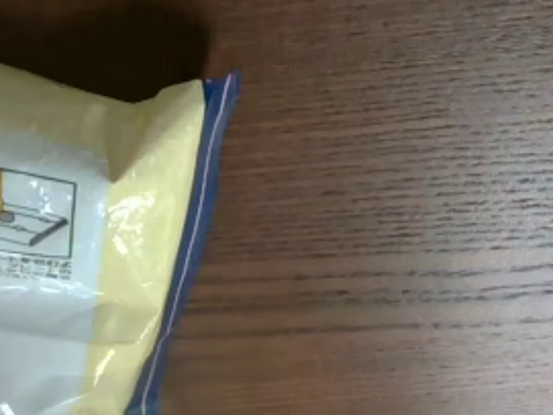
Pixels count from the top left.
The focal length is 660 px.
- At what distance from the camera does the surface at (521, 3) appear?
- 0.145 meters
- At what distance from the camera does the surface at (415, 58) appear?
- 0.151 meters
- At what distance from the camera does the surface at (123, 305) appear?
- 0.139 meters
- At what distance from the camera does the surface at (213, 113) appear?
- 0.126 meters
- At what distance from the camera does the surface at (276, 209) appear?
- 0.173 meters
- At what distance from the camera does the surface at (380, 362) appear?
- 0.205 meters
